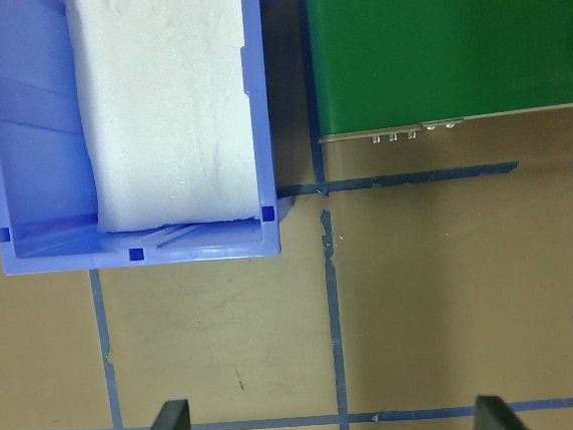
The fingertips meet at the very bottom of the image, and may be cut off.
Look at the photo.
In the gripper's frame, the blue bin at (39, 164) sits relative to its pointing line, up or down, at 9.5 centimeters up.
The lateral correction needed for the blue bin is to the left.
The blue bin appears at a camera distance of 36.4 centimeters.
